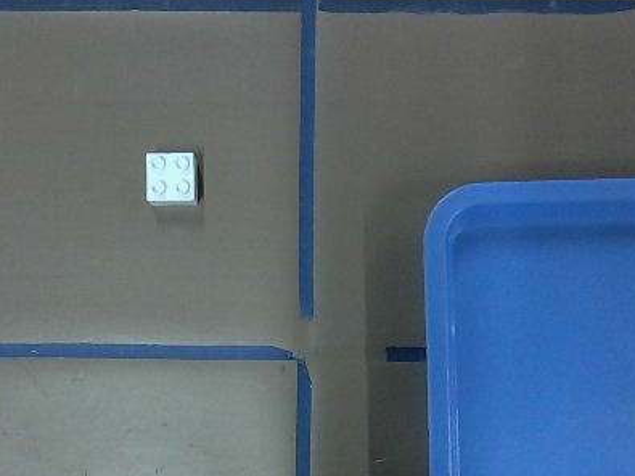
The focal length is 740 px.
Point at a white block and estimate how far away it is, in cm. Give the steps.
Location: (171, 171)
Endpoints: (172, 153), (172, 205)
Size in the image = 205 - 153 = 52 px
Physical size ~ 3.5 cm
Depth = focal length * physical size / size in the image = 740 * 3.5 / 52 = 49.8 cm
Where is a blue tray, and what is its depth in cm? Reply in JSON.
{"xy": [608, 312], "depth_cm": 50.8}
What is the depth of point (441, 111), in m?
0.51
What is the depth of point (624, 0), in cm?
50.9
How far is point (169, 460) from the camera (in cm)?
52.0
